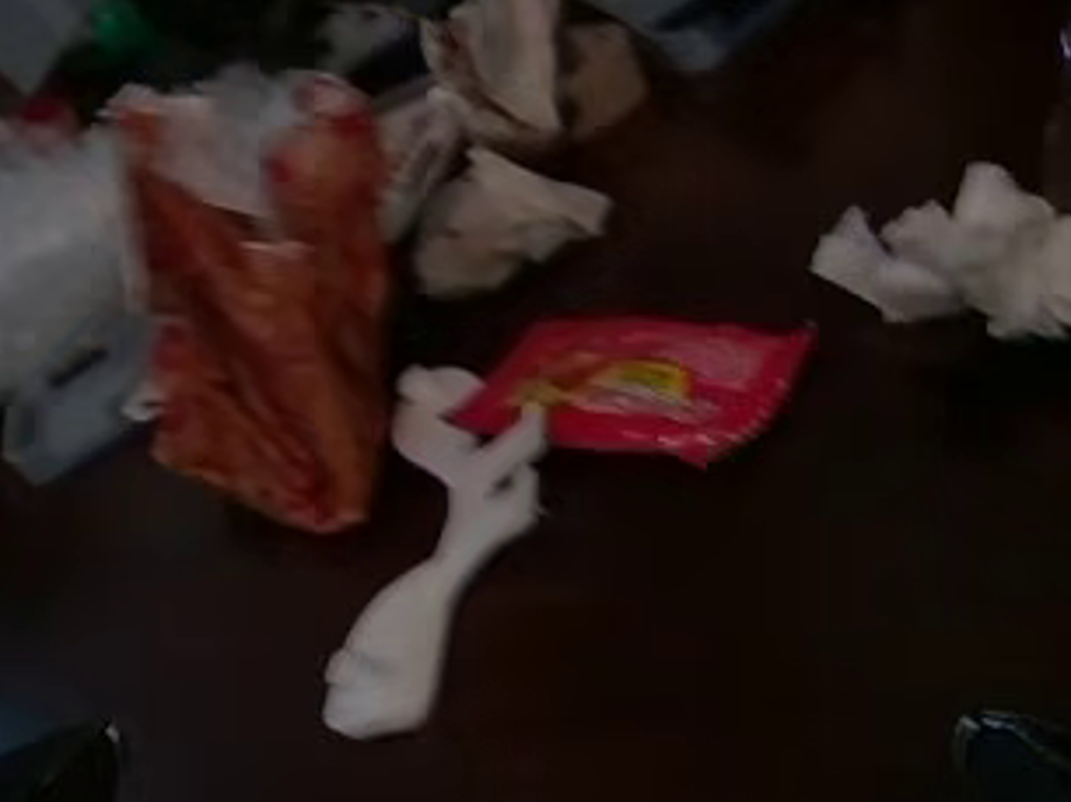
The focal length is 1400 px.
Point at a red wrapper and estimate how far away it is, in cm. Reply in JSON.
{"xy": [645, 379], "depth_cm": 28.5}
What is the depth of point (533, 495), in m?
0.28
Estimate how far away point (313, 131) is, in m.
0.31
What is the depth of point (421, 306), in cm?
36.6
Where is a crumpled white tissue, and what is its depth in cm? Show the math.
Pixel: (995, 260)
Edge pixels: (992, 339), (1019, 187)
Size in the image = sqrt((1019 - 992)^2 + (339 - 187)^2) = 154 px
Real size: about 2.6 cm
Depth = focal length * real size / size in the image = 1400 * 2.6 / 154 = 23.6 cm
